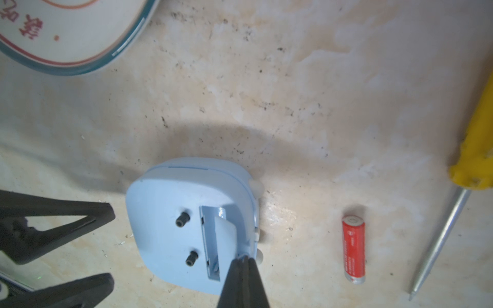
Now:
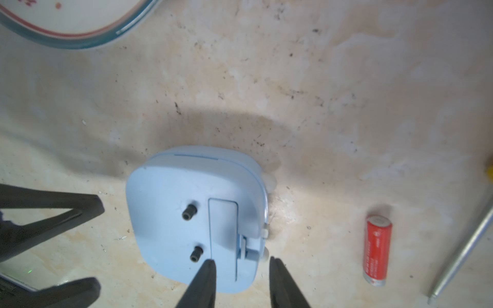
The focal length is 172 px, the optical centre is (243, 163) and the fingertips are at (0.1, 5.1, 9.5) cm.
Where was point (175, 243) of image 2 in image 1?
[171, 248]
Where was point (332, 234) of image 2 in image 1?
[313, 235]
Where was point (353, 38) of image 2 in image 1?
[314, 54]
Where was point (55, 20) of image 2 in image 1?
[55, 50]
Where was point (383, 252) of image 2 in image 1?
[359, 250]
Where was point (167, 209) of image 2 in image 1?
[163, 217]
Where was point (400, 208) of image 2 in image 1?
[373, 208]
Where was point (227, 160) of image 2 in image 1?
[216, 170]
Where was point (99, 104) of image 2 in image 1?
[95, 120]
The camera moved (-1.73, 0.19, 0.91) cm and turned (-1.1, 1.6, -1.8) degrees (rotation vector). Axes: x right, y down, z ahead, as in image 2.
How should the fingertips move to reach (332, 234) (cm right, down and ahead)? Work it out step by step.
Match in image 1: (313, 235)
Lens distortion: small
Corrected for the turn = (313, 235) rotated by (1.1, -1.6, 1.8) degrees = (305, 232)
Parallax in x = 305 - 332 = -27 px
Pixels from centre = 305 - 243 = 62 px
Depth = (focal length * move right - pixels from centre * move ahead) / parallax = (172 * (-1.73) - 62 * 0.91) / (-27) = (-297.56 - 56.42) / (-27) = -353.98 / (-27) = 13.1 cm
Right of the camera ~ 6.8 cm
Down from the camera ~ 5.1 cm
From the fingertips = (right, down, depth) - fingertips = (6.8, 5.1, 13.1) - (0.1, 5.1, 9.5) = (6.7, 0.0, 3.6) cm
Between the fingers? no
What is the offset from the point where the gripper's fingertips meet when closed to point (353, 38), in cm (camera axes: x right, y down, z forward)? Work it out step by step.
Match in image 1: (314, 54)
Lens distortion: small
Corrected for the turn = (314, 54) rotated by (1.1, -1.6, 1.8) degrees = (313, 53)
Parallax in x = 313 - 353 = -40 px
Pixels from centre = 313 - 243 = 70 px
Depth = (focal length * move right - pixels from centre * move ahead) / parallax = (172 * (-1.73) - 70 * 0.91) / (-40) = (-297.56 - 63.7) / (-40) = -361.26 / (-40) = 9.0 cm
Right of the camera ~ 5.8 cm
Down from the camera ~ -6.1 cm
From the fingertips = (right, down, depth) - fingertips = (5.8, -6.1, 9.0) - (0.1, 5.1, 9.5) = (5.7, -11.2, -0.5) cm
Between the fingers? no
